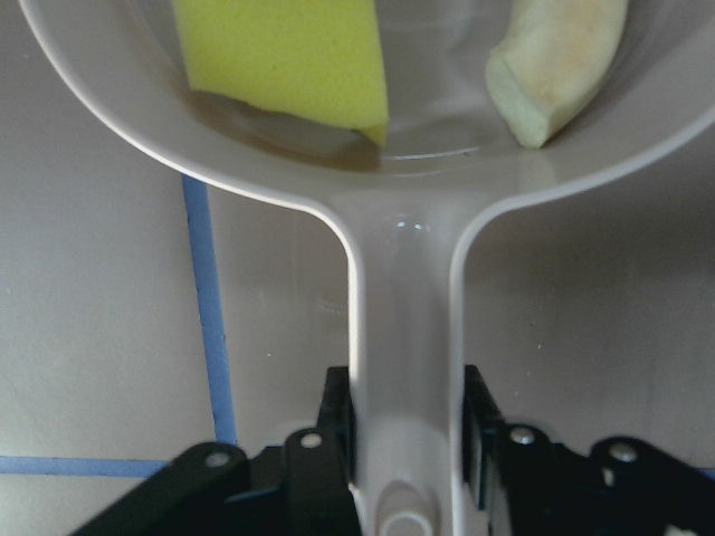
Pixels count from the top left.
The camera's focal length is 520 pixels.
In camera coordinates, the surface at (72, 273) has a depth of twenty-two centimetres.
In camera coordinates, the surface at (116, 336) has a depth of twenty-three centimetres.
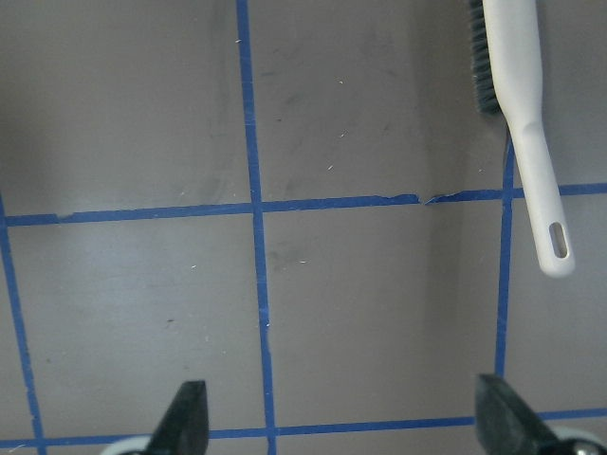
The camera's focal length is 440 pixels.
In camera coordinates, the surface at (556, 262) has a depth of thirty-four centimetres.
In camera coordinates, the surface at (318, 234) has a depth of forty-two centimetres.
